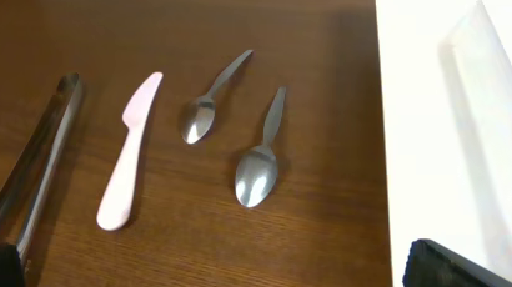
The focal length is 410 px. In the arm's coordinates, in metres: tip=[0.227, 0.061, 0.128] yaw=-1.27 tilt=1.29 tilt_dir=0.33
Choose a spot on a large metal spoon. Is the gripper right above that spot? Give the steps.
Large metal spoon: at (256, 174)
Going straight down, the gripper lands: below the picture
Gap right in the picture ≈ 0.018 m
Gap up in the picture ≈ 0.130 m
Picture right, in the arm's axes = (cos(yaw), sin(yaw)) = (cos(-1.27), sin(-1.27)) = (0.296, -0.955)
Picture up, in the arm's axes = (-sin(yaw), cos(yaw)) = (0.955, 0.296)
Move = gap right * picture right + gap up * picture up = 0.018 * (0.296, -0.955) + 0.130 * (0.955, 0.296) = (0.129, 0.021) m
Target = tip + move = (0.227, 0.061) + (0.129, 0.021) = (0.356, 0.082) m
Distance to move = sqrt(0.129^2 + 0.021^2) = 0.131 m
Lined up (within 0.02 m)? 0.131 >= 0.02, so no
